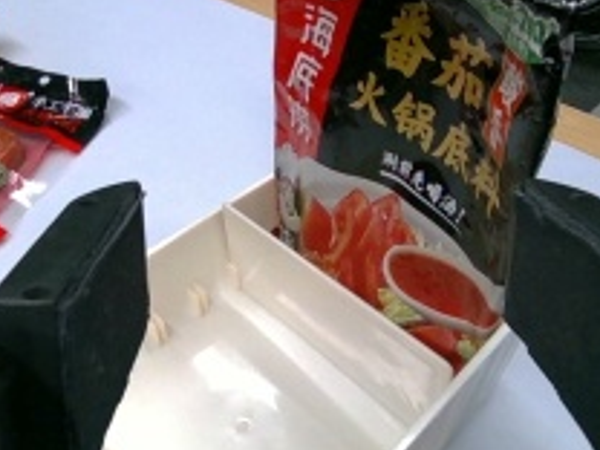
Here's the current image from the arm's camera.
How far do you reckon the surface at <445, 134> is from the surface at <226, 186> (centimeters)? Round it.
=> Approximately 21 cm.
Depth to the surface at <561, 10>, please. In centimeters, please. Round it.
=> Approximately 13 cm.
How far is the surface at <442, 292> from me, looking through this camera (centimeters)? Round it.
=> Approximately 23 cm.
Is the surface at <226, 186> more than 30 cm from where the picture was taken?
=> Yep.
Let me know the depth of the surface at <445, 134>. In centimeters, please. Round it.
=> Approximately 21 cm.
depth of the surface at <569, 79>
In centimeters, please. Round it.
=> Approximately 172 cm.
